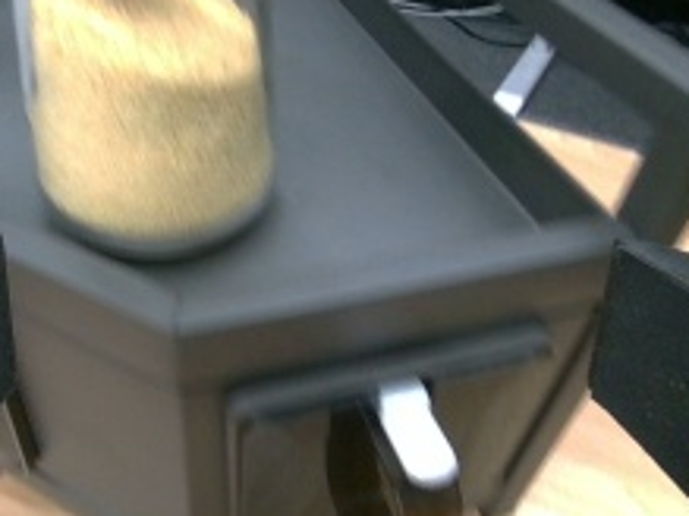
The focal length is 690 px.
**What's the camera's distance to pixel 297,347 (centimetres)?**
Its depth is about 13.3 centimetres.

**I'd like the distance from the camera to pixel 429,407. (Unit: centimetres)**
Somewhere near 14.8 centimetres.

**i need the depth for pixel 92,344
(Unit: centimetres)**
Close to 13.3 centimetres.

**I'd like to know the distance between pixel 633,136 and pixel 265,246. (Unit: centimetres)**
Roughly 172.4 centimetres in a straight line.

**Depth estimate for pixel 99,7, please. (Unit: centimetres)**
I'd say 12.5 centimetres.

**How far does the camera sit from pixel 633,136 (centimetres)?**
Roughly 172.1 centimetres from the viewpoint.

